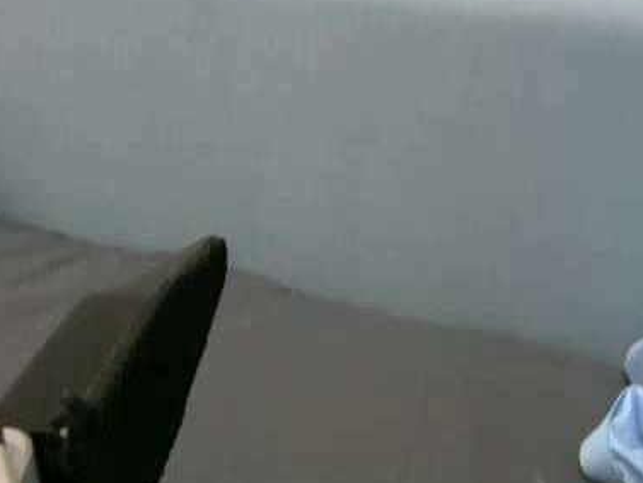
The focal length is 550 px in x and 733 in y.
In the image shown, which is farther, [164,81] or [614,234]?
[164,81]

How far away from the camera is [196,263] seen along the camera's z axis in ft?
0.392

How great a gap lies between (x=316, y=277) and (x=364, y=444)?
337mm

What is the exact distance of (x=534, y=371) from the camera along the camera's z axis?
0.679m

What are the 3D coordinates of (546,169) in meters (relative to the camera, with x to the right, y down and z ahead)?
(0.304, -0.073, 0.717)

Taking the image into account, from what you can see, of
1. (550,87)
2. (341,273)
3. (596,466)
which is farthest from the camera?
(341,273)

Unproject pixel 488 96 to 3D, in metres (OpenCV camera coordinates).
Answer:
(0.224, -0.146, 0.724)

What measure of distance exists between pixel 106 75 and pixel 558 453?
77.0 centimetres

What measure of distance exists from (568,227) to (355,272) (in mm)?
314

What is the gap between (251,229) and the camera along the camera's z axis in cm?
88.6

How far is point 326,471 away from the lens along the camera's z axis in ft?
1.697

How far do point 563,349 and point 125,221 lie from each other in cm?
71.5

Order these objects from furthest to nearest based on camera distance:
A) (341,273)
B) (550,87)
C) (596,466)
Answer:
(341,273)
(550,87)
(596,466)

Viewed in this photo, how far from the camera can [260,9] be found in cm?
80.7

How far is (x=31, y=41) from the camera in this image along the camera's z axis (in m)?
0.942

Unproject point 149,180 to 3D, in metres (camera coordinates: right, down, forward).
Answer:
(-0.272, -0.072, 0.929)

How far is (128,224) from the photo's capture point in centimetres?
96.3

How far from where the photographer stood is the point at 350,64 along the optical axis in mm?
779

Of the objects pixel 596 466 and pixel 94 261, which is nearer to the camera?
pixel 596 466

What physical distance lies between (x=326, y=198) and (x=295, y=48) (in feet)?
0.545

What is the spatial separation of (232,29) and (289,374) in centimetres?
39.7

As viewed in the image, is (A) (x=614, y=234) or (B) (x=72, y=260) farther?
(B) (x=72, y=260)

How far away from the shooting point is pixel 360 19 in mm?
763
